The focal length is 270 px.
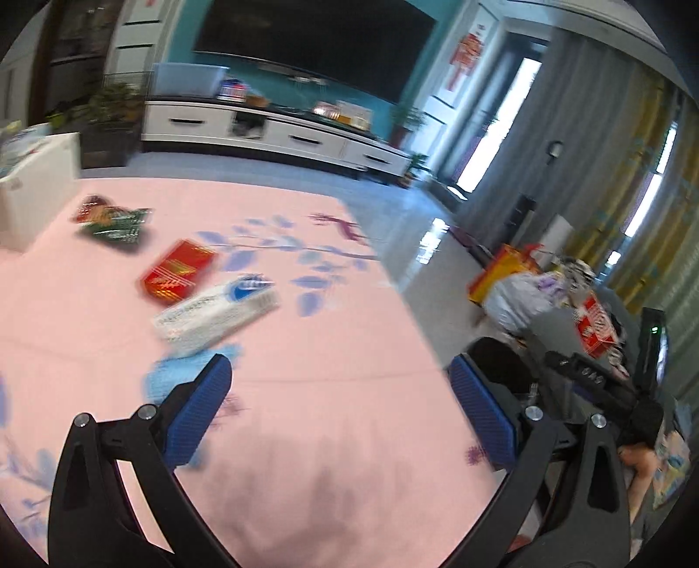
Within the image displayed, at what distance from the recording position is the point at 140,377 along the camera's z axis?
18.2 centimetres

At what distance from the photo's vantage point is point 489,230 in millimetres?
2013

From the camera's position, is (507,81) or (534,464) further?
(507,81)

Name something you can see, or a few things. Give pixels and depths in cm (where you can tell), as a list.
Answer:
- white box [214, 313]: 24.0 cm
- pink table [332, 332]: 31.2 cm
- red packet [177, 272]: 25.6 cm
- green wrapper [112, 219]

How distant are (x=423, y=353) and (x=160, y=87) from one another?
79.00 inches

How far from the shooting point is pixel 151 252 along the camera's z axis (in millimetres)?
286

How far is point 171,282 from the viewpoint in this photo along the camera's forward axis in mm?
244

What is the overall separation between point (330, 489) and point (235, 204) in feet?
1.44

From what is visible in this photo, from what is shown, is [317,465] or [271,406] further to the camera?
[271,406]

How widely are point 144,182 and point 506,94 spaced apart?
3185mm

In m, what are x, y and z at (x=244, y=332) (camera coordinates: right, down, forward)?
(-0.100, 0.053, 0.266)

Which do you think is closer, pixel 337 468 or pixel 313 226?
pixel 337 468

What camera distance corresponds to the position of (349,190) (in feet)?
6.00

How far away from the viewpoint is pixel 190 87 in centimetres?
118.8

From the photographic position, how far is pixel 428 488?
0.656 ft

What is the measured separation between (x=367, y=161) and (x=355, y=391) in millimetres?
2037

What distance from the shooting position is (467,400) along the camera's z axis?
0.09 meters

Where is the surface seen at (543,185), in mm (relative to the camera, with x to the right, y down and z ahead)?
(1541, -724, 1502)
